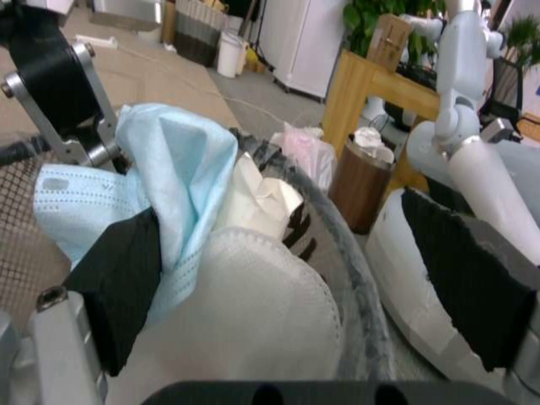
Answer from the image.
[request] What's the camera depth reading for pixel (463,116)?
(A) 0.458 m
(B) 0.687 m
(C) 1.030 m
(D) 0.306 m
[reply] (B)
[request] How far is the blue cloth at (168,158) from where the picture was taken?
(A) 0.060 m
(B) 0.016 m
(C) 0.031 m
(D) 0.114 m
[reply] (D)
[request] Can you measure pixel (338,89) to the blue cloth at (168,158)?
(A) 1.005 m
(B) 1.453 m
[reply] (B)
